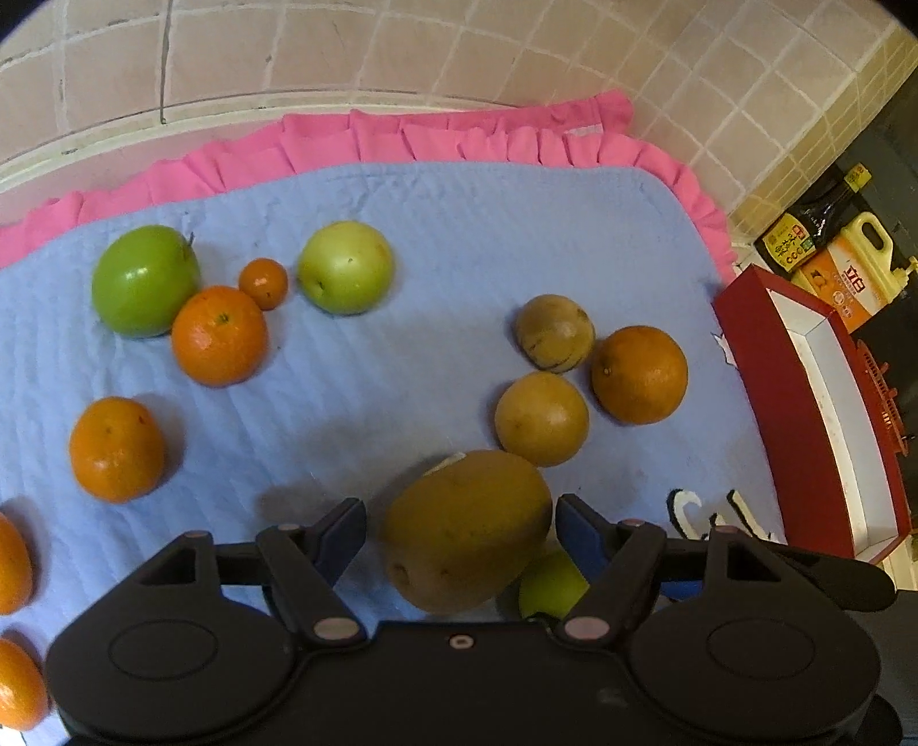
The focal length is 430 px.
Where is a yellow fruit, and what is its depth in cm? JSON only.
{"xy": [457, 537], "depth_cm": 12.7}
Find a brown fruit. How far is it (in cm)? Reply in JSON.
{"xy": [638, 374], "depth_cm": 21.8}
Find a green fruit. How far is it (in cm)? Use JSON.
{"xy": [148, 273], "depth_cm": 13.4}
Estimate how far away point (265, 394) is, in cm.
17.1
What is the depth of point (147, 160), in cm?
20.0
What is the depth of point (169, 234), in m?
0.142
